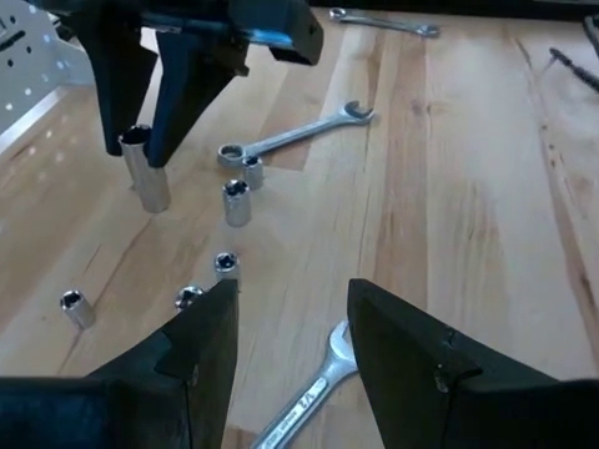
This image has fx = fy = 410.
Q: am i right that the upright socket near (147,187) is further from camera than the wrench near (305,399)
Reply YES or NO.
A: YES
